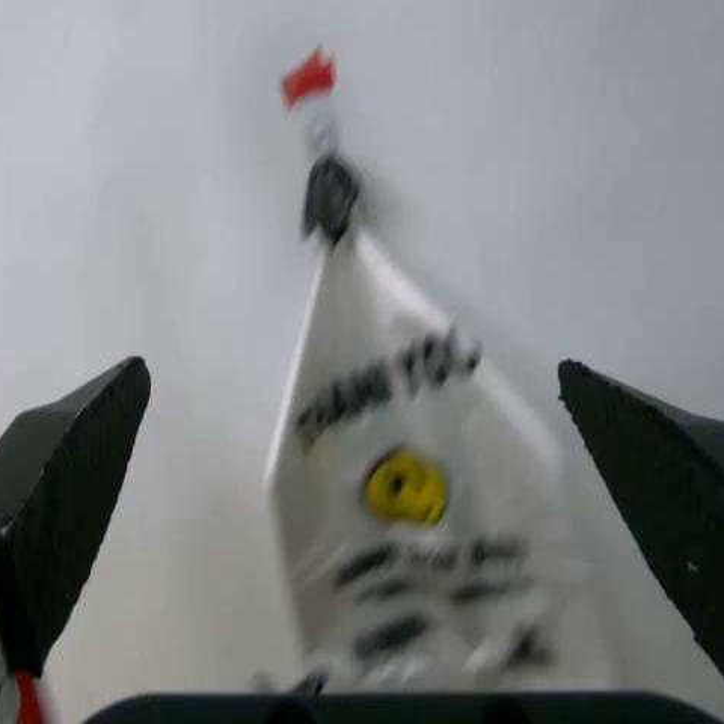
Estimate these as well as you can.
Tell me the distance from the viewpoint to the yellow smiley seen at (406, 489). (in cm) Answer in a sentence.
The camera is separated from the yellow smiley seen at (406, 489) by 50.9 cm.
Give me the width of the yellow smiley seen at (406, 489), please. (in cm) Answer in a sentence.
The width across the yellow smiley seen at (406, 489) works out to 8.5 cm.
